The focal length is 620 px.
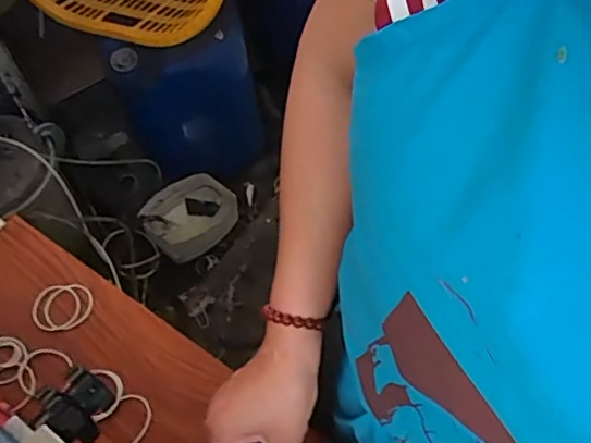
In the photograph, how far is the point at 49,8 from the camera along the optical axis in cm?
130.1

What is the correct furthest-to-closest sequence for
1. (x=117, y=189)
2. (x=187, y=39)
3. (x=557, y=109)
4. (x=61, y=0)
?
(x=117, y=189) → (x=61, y=0) → (x=187, y=39) → (x=557, y=109)

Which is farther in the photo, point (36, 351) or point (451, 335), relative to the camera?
point (36, 351)

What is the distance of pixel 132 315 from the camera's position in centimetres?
61.6

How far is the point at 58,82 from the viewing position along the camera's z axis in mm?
1716

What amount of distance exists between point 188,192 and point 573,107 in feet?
4.251

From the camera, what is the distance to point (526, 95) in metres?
0.196

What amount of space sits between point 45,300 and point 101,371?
0.332ft

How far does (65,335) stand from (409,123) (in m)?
0.474

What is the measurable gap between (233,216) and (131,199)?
26.5 cm

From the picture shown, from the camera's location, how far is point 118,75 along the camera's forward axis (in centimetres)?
120.7

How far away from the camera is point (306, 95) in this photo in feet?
1.372

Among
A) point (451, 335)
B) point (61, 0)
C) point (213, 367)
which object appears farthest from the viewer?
point (61, 0)

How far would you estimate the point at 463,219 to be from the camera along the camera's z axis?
219mm

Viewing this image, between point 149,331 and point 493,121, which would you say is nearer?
point 493,121

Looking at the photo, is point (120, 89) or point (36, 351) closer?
point (36, 351)

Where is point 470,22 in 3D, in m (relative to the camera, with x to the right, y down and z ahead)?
(0.060, -0.068, 0.207)

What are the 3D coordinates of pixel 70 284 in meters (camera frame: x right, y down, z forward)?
(-0.227, 0.064, 0.632)

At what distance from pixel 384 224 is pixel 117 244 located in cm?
110.6

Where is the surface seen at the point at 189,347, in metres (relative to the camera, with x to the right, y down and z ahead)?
(-0.100, 0.120, 0.593)

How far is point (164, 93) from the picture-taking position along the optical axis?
1.229 meters

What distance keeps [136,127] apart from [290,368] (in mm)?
933

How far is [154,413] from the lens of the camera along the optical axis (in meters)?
0.565
